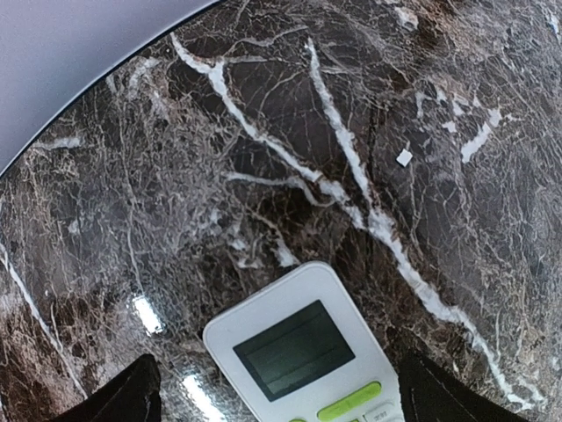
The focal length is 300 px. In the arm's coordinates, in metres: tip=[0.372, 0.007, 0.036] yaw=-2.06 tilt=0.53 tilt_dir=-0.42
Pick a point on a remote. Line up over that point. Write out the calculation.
Remote: pixel (303, 347)
Spot straight below the gripper: (282, 357)
Gap right in the picture ≈ 0.008 m
Gap up in the picture ≈ 0.003 m
Picture right, in the arm's axes = (cos(yaw), sin(yaw)) = (cos(-2.06), sin(-2.06)) = (-0.470, -0.883)
Picture up, in the arm's axes = (-sin(yaw), cos(yaw)) = (0.883, -0.470)
Move = gap right × picture right + gap up × picture up = 0.008 × (-0.470, -0.883) + 0.003 × (0.883, -0.470) = (-0.001, -0.008) m
New position = tip + move = (0.372, 0.007) + (-0.001, -0.008) = (0.371, -0.001) m
Distance to move = √((-0.001)² + (-0.008)²) = 0.008 m
Already lined up (within 0.02 m)? 0.008 < 0.02, so yes
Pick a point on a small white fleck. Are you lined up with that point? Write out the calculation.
Small white fleck: pixel (404, 157)
Spot straight below the gripper: (282, 357)
Gap right in the picture ≈ 0.053 m
Gap up in the picture ≈ 0.078 m
Picture right, in the arm's axes = (cos(yaw), sin(yaw)) = (cos(-2.06), sin(-2.06)) = (-0.470, -0.883)
Picture up, in the arm's axes = (-sin(yaw), cos(yaw)) = (0.883, -0.470)
Move = gap right × picture right + gap up × picture up = 0.053 × (-0.470, -0.883) + 0.078 × (0.883, -0.470) = (0.044, -0.083) m
New position = tip + move = (0.372, 0.007) + (0.044, -0.083) = (0.416, -0.076) m
Distance to move = √(0.044² + (-0.083)²) = 0.094 m
Lined up (within 0.02 m)? 0.094 ≥ 0.02, so no
